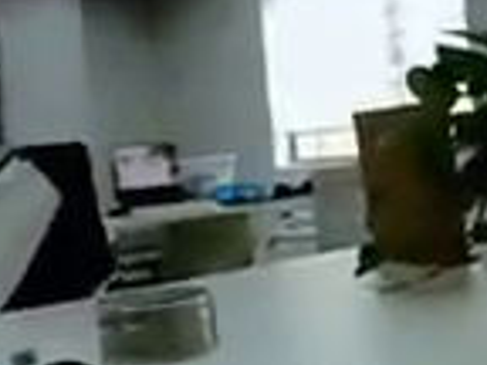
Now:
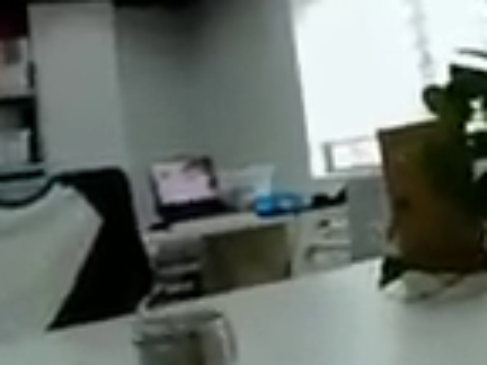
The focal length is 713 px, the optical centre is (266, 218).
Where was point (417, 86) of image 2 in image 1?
[394, 74]
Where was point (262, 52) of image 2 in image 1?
[229, 39]
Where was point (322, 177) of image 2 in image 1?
[286, 167]
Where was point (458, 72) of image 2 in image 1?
[446, 53]
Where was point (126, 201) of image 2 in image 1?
[87, 179]
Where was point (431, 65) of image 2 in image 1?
[403, 58]
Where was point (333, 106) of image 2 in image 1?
[298, 97]
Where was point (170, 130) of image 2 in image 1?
[134, 115]
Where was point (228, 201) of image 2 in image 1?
[189, 188]
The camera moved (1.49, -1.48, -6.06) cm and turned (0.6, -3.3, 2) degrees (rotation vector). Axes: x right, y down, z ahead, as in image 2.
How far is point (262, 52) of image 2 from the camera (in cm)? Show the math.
Match in image 1: (229, 39)
Lens distortion: small
Corrected for the turn = (229, 39) rotated by (-0.6, 3.3, -2) degrees = (264, 48)
Disparity in y = 48 − 52 = -4 px, too small to triangulate
Estimated depth ≈ 495.1 cm
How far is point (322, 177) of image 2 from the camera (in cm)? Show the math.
Match in image 1: (286, 167)
Lens distortion: small
Corrected for the turn = (286, 167) rotated by (-0.6, 3.3, -2) degrees = (326, 173)
Disparity in x = 326 − 322 = 4 px, too small to triangulate
Estimated depth ≈ 452.3 cm
